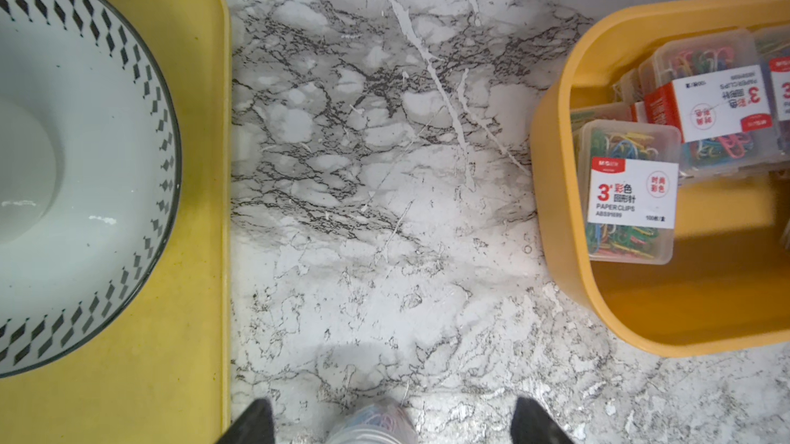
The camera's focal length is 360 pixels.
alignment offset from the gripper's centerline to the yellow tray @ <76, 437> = 7.3 in to the left; 4.8 in down
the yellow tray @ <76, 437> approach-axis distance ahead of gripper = 2.9 in
